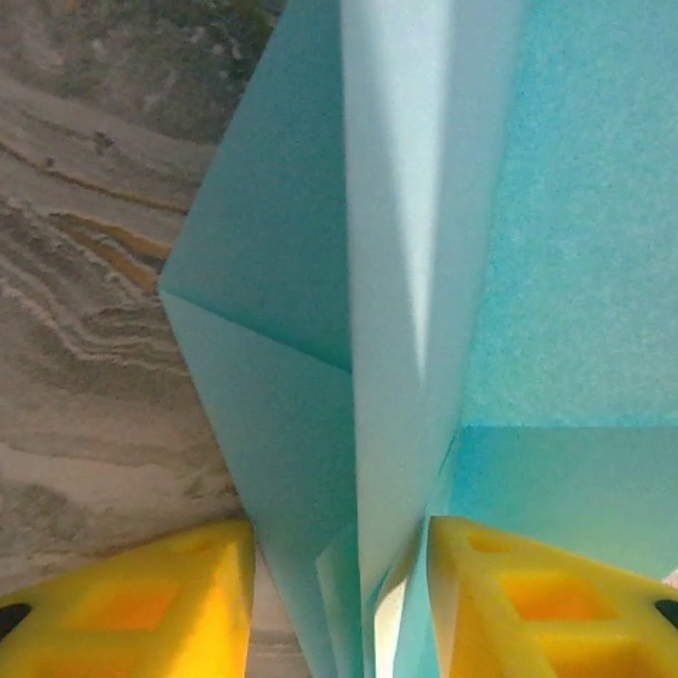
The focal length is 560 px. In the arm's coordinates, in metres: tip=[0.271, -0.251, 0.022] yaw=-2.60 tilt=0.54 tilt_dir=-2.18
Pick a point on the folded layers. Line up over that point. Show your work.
Folded layers: pixel (437, 284)
Spot straight below the gripper: (338, 548)
Gap right in the image ≈ 0.008 m
Gap up in the image ≈ 0.046 m
Image right, in the arm's axes = (cos(yaw), sin(yaw)) = (cos(-2.60), sin(-2.60)) = (-0.857, -0.516)
Image up, in the arm's axes = (-sin(yaw), cos(yaw)) = (0.516, -0.857)
Move = gap right × image right + gap up × image up = 0.008 × (-0.857, -0.516) + 0.046 × (0.516, -0.857) = (0.017, -0.044) m
Target = tip + move = (0.271, -0.251) + (0.017, -0.044) = (0.288, -0.295) m
Length of the move = √(0.017² + (-0.044)²) = 0.047 m
Lined up already (within 0.02 m)? 0.047 ≥ 0.02, so no
